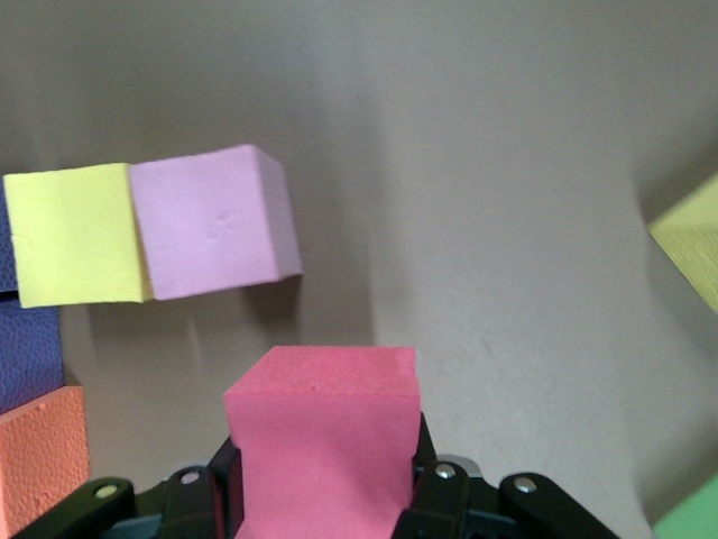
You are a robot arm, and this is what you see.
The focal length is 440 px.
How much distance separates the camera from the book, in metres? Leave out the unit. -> Book not visible
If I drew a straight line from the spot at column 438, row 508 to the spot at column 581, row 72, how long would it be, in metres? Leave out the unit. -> 0.24
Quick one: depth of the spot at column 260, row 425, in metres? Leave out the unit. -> 0.12
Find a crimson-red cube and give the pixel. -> column 323, row 450
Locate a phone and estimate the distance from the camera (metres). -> Not found
